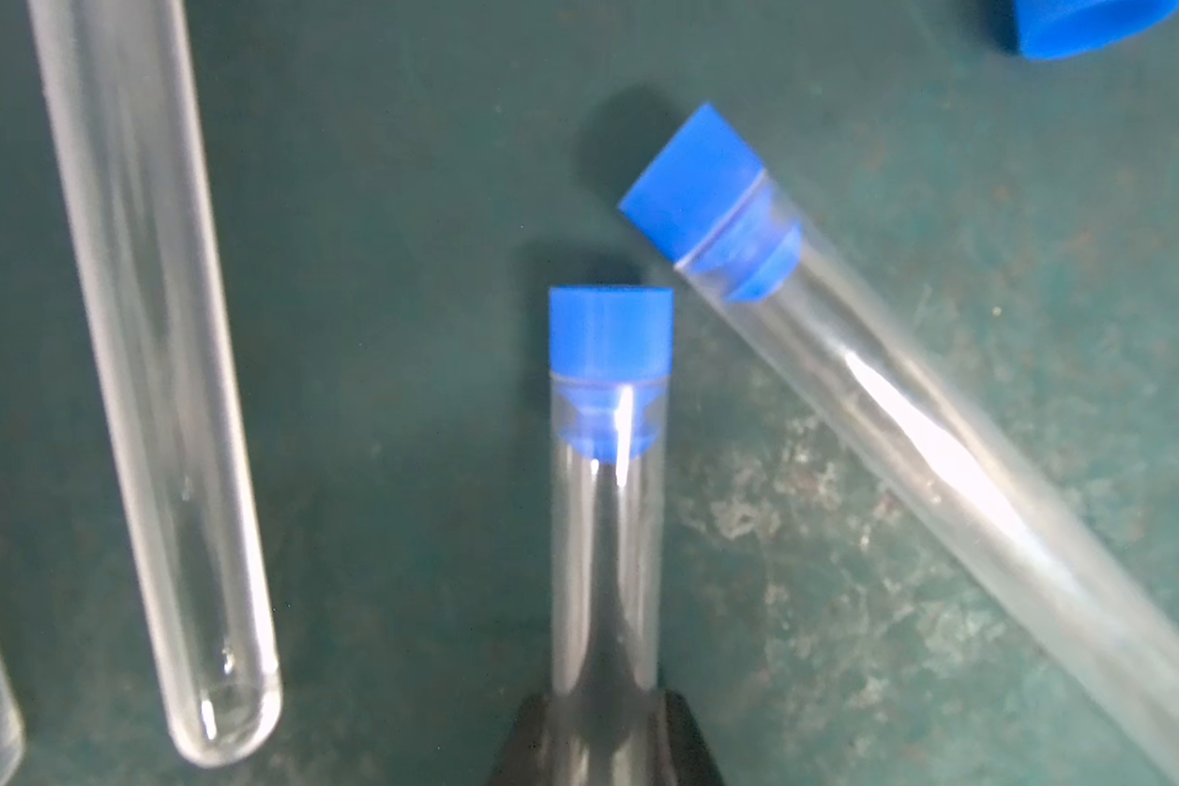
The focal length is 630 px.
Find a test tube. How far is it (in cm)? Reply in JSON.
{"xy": [708, 202], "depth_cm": 7.9}
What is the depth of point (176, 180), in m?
0.080
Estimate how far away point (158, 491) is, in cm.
8.6
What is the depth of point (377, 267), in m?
0.083
